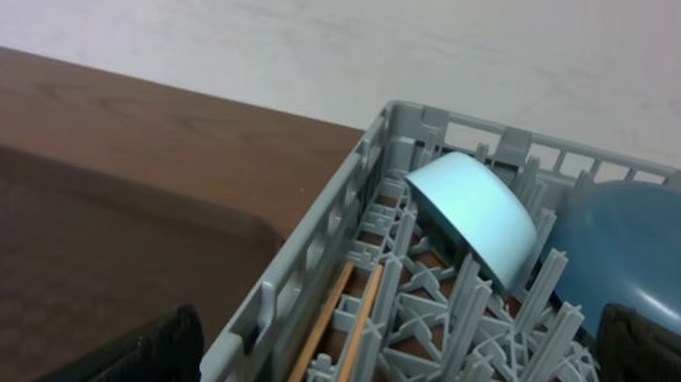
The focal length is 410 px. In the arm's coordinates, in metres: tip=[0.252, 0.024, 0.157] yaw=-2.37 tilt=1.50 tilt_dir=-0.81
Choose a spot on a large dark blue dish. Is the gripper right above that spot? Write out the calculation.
Large dark blue dish: pixel (666, 258)
Where the gripper would land: below the picture
Error right in the picture ~ 0.208 m
Error up in the picture ~ 0.161 m
Picture right, in the arm's axes = (cos(yaw), sin(yaw)) = (cos(-2.37), sin(-2.37)) = (-0.717, -0.697)
Picture up, in the arm's axes = (-sin(yaw), cos(yaw)) = (0.697, -0.717)
Move = error right * picture right + error up * picture up = 0.208 * (-0.717, -0.697) + 0.161 * (0.697, -0.717) = (-0.037, -0.260) m
New position = tip + move = (0.252, 0.024) + (-0.037, -0.260) = (0.215, -0.236) m
Length of the move = sqrt((-0.037)**2 + (-0.260)**2) = 0.263 m
Lined up (within 0.02 m)? 0.263 >= 0.02, so no
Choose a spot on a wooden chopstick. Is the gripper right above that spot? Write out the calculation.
Wooden chopstick: pixel (301, 366)
Where the gripper would land: below the picture
Error right in the picture ~ -0.032 m
Error up in the picture ~ 0.099 m
Picture right, in the arm's axes = (cos(yaw), sin(yaw)) = (cos(-2.37), sin(-2.37)) = (-0.717, -0.697)
Picture up, in the arm's axes = (-sin(yaw), cos(yaw)) = (0.697, -0.717)
Move = error right * picture right + error up * picture up = -0.032 * (-0.717, -0.697) + 0.099 * (0.697, -0.717) = (0.092, -0.049) m
New position = tip + move = (0.252, 0.024) + (0.092, -0.049) = (0.344, -0.025) m
Length of the move = sqrt(0.092**2 + (-0.049)**2) = 0.104 m
Lined up (within 0.02 m)? 0.104 >= 0.02, so no
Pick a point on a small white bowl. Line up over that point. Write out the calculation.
Small white bowl: pixel (463, 196)
Where the gripper would land: below the picture
Error right in the picture ~ 0.058 m
Error up in the picture ~ 0.178 m
Picture right, in the arm's axes = (cos(yaw), sin(yaw)) = (cos(-2.37), sin(-2.37)) = (-0.717, -0.697)
Picture up, in the arm's axes = (-sin(yaw), cos(yaw)) = (0.697, -0.717)
Move = error right * picture right + error up * picture up = 0.058 * (-0.717, -0.697) + 0.178 * (0.697, -0.717) = (0.082, -0.168) m
New position = tip + move = (0.252, 0.024) + (0.082, -0.168) = (0.334, -0.144) m
Length of the move = sqrt(0.082**2 + (-0.168)**2) = 0.187 m
Lined up to begin with (within 0.02 m)? 0.187 >= 0.02, so no
